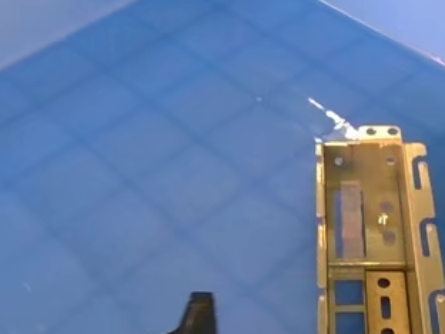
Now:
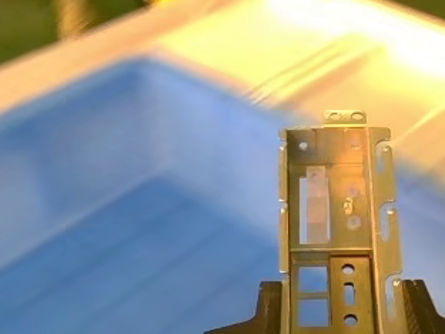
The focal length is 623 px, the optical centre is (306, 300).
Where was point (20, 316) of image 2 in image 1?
[56, 103]
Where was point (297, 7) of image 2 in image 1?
out of view
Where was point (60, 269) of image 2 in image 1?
[104, 55]
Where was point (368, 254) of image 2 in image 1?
moved
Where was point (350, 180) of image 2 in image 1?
moved
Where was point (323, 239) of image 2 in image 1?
moved
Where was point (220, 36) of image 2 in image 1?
out of view
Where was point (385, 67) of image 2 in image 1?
out of view
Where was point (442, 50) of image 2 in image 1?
out of view
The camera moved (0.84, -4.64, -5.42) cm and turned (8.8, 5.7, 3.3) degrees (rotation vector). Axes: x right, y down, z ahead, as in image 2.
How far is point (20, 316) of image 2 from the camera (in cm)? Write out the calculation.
In image 1: (56, 103)
Lens distortion: small
Corrected for the turn = (56, 103) rotated by (-8.8, -5.7, -3.3) degrees = (-17, 214)
Shift in y = 214 - 316 = -102 px
Pixels from centre = 214 - 300 = -86 px
Depth = (focal length * move down - pixels from centre * move ahead) / shift = (623 * (-4.64) - (-86) * (-5.42)) / (-102) = (-2890.72 - 466.12) / (-102) = -3356.84 / (-102) = 32.9 cm
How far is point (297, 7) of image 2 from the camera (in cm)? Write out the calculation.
In image 1: out of view, so can't triangulate
Estimated depth ≈ 57.1 cm
